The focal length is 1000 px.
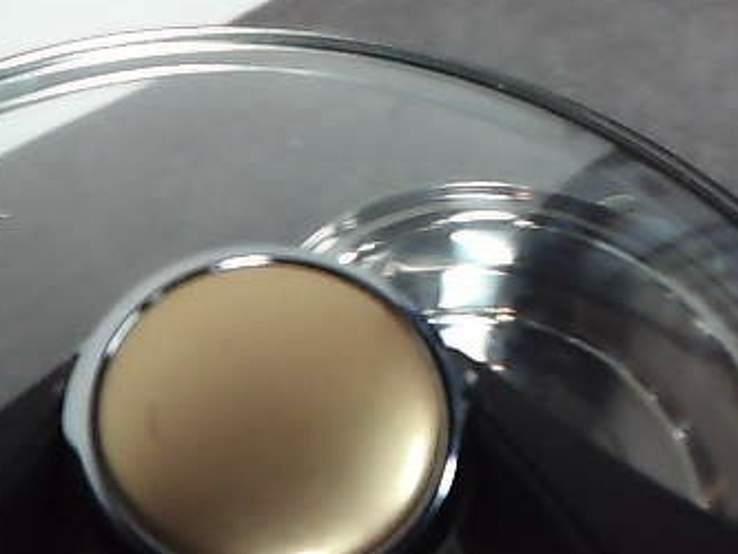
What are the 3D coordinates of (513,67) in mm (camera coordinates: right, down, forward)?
(111, -162, 780)

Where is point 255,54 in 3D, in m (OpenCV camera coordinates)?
(-0.025, -0.049, 0.216)

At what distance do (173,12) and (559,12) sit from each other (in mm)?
312

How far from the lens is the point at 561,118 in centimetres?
20.8

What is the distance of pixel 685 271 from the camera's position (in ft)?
0.61

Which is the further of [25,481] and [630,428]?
[630,428]

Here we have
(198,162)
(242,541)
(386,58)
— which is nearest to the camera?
(242,541)

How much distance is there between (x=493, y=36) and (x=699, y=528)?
0.75 meters

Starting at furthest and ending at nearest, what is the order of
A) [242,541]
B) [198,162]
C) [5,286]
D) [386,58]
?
[386,58]
[198,162]
[5,286]
[242,541]

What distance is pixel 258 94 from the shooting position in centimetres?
20.9

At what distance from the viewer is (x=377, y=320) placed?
110 mm

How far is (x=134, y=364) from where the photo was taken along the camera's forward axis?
0.343ft

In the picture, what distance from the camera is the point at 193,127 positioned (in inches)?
7.95

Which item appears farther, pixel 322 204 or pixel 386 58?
pixel 386 58

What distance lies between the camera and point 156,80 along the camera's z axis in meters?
0.21

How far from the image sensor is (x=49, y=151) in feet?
0.64

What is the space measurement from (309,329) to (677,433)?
0.09 m

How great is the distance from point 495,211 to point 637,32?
665mm

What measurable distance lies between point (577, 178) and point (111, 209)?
90mm

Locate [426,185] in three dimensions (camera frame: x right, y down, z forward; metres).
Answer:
(0.011, -0.018, 0.196)

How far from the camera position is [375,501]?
0.318 feet

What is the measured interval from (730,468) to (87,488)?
4.45 inches
